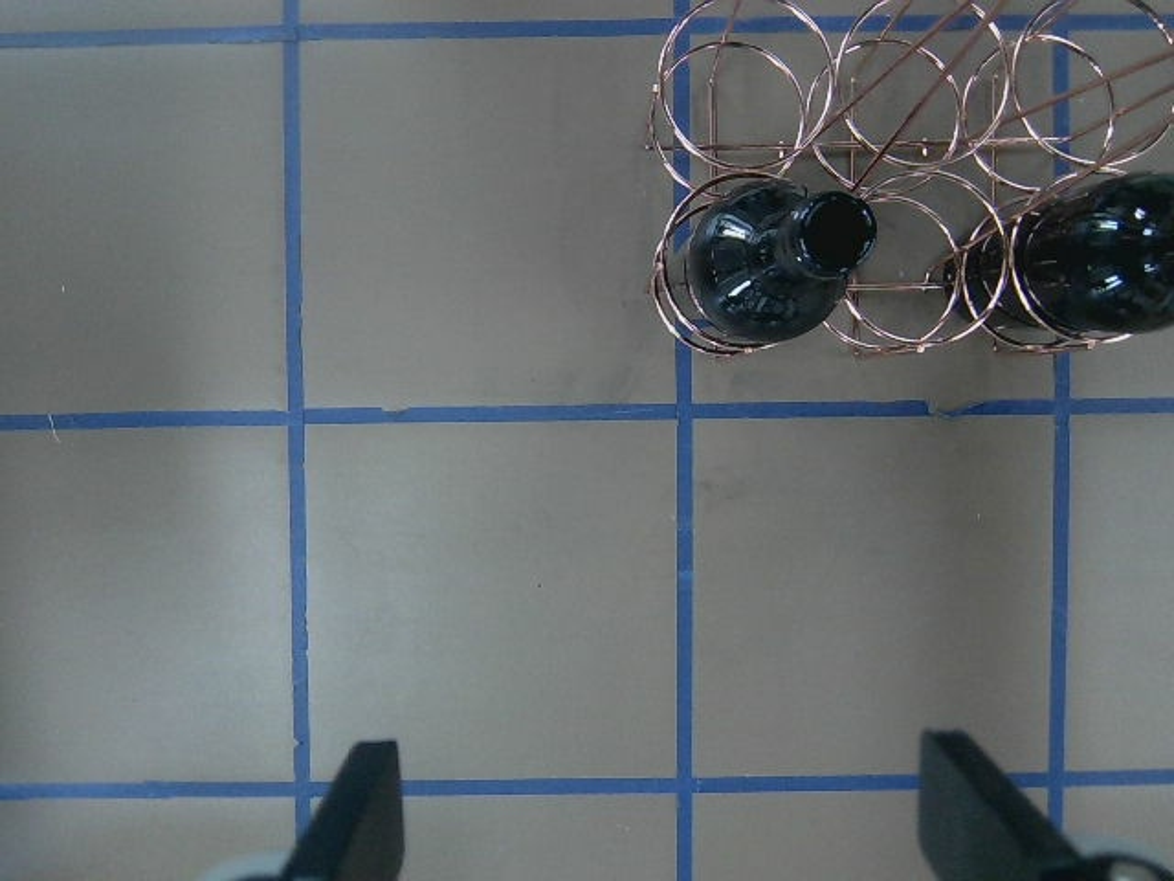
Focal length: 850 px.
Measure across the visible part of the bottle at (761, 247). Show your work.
True size: about 7.0 cm
Edge pixels: (704, 212), (842, 297)
Size in pixels = sqrt((842 - 704)^2 + (297 - 212)^2) = 162 px
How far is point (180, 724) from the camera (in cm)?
54.4
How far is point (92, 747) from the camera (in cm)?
54.5
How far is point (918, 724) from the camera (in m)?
0.541
